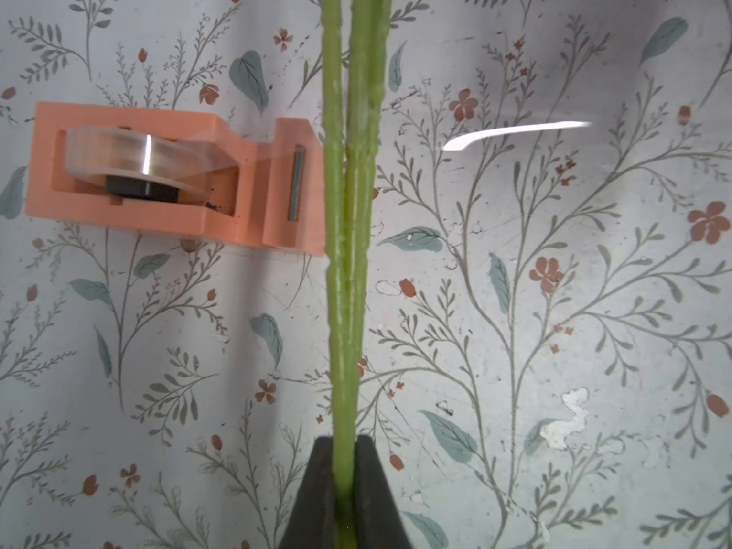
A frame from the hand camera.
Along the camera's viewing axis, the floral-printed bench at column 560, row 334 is 15.7 cm out.
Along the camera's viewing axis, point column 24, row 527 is 18.2 cm out.
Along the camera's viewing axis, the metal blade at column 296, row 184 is 13.0 cm out.
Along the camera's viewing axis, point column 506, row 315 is 16.0 cm out.
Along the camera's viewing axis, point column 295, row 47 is 16.8 cm out.
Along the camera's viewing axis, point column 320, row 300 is 16.7 cm out.
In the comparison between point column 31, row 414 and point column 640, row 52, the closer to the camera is point column 640, row 52.
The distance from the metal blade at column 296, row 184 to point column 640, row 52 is 17.0 cm.
